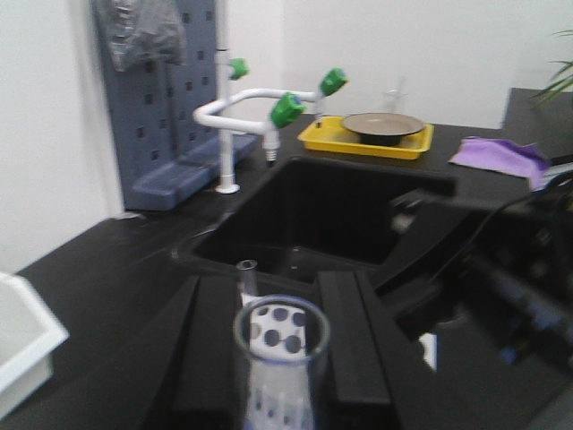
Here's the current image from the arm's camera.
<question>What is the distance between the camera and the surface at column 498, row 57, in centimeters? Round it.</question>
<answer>122 cm.</answer>
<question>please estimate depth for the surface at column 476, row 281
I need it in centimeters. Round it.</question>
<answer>23 cm.</answer>
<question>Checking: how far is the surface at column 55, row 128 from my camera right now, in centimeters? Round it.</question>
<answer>70 cm.</answer>
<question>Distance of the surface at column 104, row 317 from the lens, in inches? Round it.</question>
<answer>23 in.</answer>
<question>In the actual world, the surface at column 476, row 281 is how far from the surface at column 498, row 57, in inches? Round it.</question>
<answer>47 in.</answer>
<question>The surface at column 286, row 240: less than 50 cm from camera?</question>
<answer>No.</answer>
